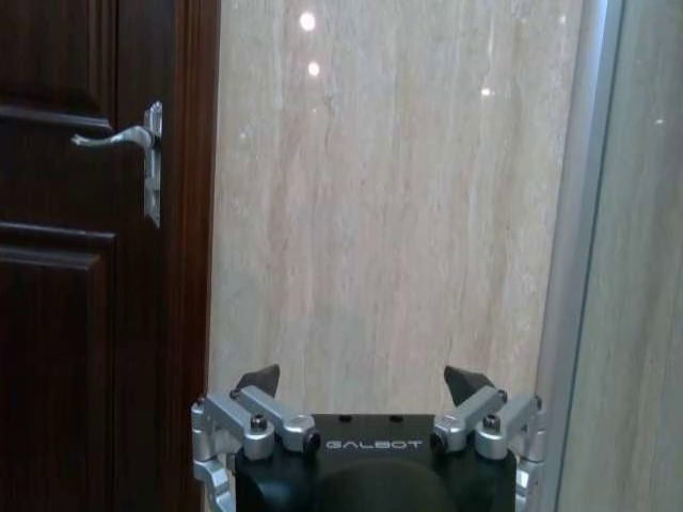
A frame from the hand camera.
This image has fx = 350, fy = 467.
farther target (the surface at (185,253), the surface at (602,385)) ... The surface at (602,385)
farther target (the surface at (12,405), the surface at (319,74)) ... The surface at (12,405)
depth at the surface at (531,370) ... 53 centimeters
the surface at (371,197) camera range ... 49 centimeters
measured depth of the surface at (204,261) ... 46 centimeters
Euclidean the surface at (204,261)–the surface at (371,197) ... 24 centimeters
